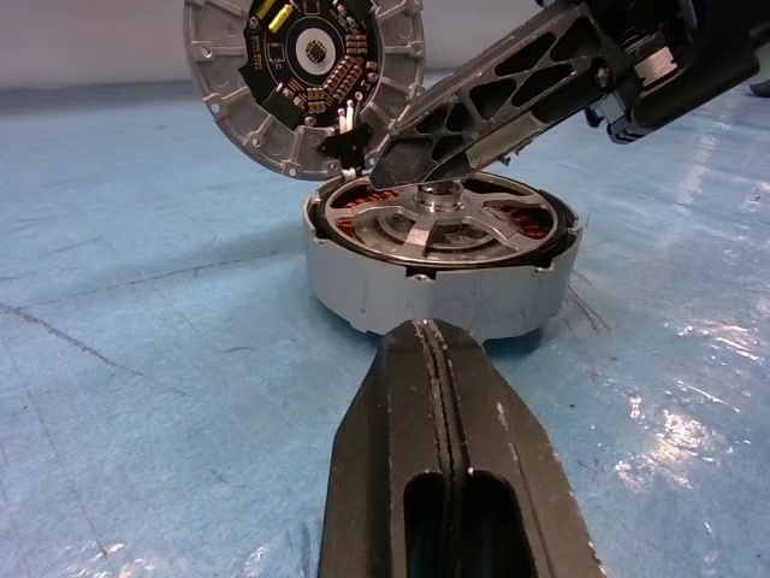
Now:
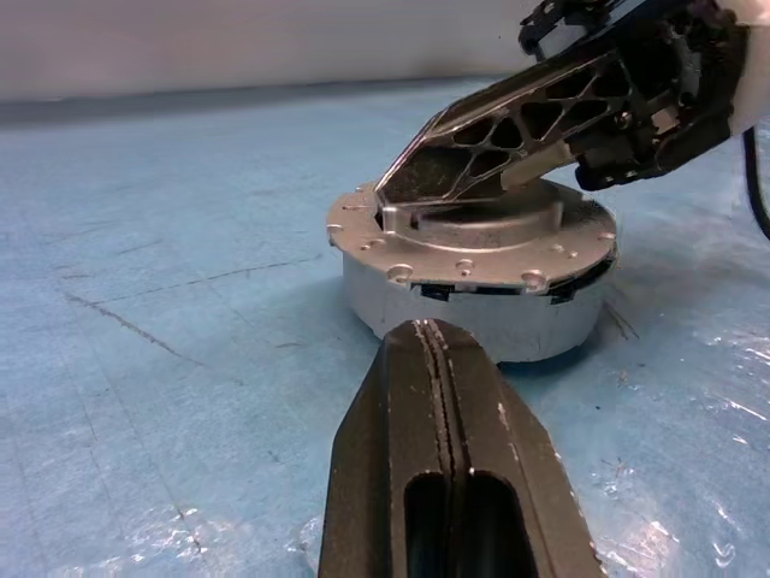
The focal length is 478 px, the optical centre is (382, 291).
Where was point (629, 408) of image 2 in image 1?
[604, 406]
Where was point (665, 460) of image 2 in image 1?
[643, 460]
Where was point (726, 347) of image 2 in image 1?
[697, 337]
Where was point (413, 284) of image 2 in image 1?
moved
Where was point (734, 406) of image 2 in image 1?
[709, 399]
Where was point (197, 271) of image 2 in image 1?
[139, 271]
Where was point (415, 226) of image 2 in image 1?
moved
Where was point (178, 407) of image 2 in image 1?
[109, 424]
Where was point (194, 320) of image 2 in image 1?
[132, 325]
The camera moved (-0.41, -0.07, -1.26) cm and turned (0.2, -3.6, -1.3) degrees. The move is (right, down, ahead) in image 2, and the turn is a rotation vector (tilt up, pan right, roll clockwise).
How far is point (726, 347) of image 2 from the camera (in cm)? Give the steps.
Same point in image 1: (697, 337)
Lens distortion: small
Corrected for the turn = (697, 337) rotated by (-0.2, 3.6, 1.3) degrees = (741, 349)
Parallax in x = 741 − 726 = 15 px
Pixels from centre = 741 − 382 = 359 px
Depth = (focal length × move right − pixels from centre × move ahead) / parallax = (478 × (-0.41) − 359 × (-1.26)) / 15 = (-195.98 − (-452.34)) / 15 = 256.36 / 15 = 17.1 cm
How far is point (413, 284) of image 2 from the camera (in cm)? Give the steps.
Same point in image 1: it moved, so can't triangulate
Estimated depth ≈ 13.6 cm
